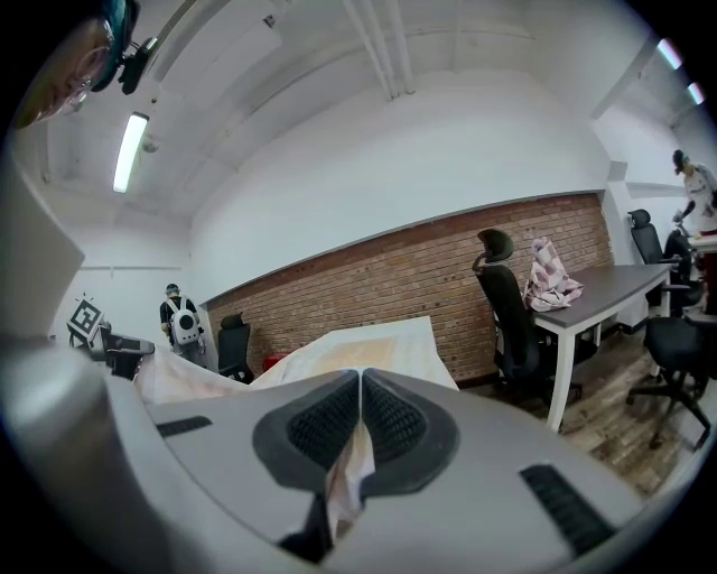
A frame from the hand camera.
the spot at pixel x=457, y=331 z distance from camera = 1.23 m
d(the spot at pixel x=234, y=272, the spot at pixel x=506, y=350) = 2.74 m
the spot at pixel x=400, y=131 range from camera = 1.16 m
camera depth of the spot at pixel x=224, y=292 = 1.96 m
